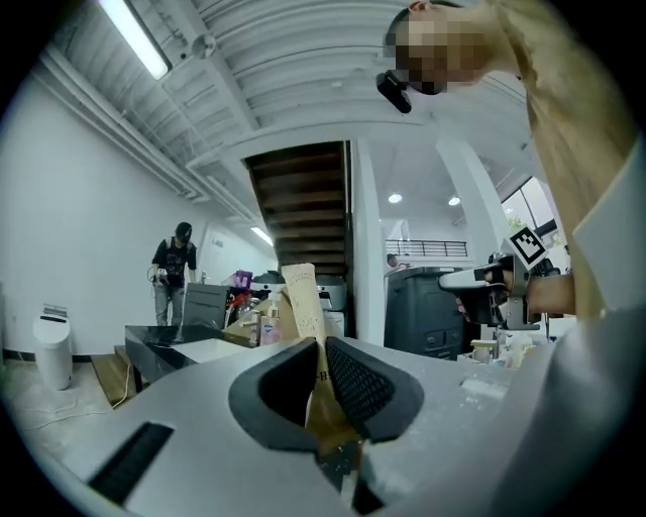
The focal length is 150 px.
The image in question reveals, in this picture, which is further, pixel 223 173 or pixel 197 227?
pixel 197 227

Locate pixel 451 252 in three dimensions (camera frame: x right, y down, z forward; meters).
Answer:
(6.617, -0.342, 6.439)

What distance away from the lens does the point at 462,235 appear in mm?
6175

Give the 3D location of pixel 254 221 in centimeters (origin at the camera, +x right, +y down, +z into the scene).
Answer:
(-148.8, -84.1, 315.9)

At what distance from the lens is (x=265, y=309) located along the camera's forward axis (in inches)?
30.77

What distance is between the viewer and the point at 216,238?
9.343ft

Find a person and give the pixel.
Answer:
(174,268)

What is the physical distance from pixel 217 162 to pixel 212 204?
119.1 cm

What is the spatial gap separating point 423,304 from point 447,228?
800.2cm

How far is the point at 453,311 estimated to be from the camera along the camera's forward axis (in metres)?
0.87

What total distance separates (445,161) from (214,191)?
3146 millimetres

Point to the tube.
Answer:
(304, 298)

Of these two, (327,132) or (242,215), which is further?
(242,215)

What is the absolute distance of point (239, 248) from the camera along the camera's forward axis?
3.58m

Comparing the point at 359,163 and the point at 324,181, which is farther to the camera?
the point at 324,181

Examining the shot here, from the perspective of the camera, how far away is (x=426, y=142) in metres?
1.25

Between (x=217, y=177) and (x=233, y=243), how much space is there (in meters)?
1.72

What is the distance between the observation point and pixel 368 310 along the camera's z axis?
956mm

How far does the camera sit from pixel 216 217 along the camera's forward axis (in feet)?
9.27
